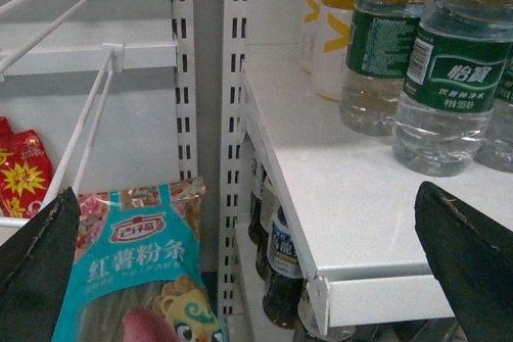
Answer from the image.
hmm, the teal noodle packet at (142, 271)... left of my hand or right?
left
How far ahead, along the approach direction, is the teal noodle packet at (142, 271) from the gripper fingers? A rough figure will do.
about 25 cm
